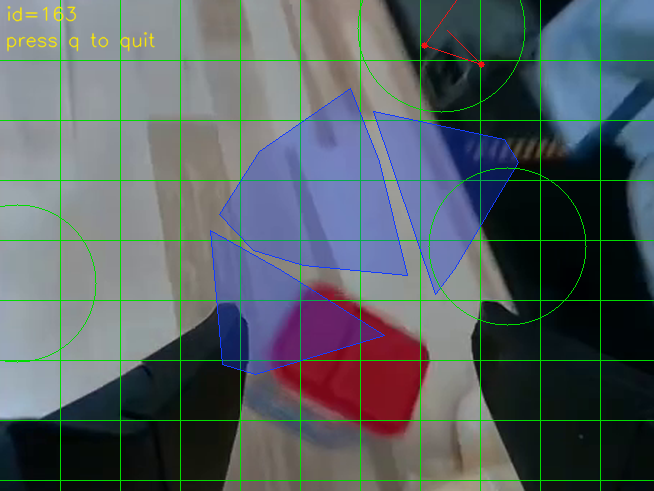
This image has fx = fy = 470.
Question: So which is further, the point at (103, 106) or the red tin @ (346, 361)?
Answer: The point at (103, 106)

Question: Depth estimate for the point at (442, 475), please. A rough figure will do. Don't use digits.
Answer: Twenty-seven centimetres

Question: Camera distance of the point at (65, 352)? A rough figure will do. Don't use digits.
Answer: Twenty-three centimetres

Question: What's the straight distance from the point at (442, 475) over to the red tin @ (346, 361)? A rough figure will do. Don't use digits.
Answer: Thirteen centimetres

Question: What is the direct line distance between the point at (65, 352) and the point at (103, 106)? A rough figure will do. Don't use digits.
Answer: Sixteen centimetres

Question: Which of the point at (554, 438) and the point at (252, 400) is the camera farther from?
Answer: The point at (252, 400)

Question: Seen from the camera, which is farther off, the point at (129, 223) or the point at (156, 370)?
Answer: The point at (129, 223)

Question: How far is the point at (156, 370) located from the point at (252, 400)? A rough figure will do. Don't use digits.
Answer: Twenty centimetres

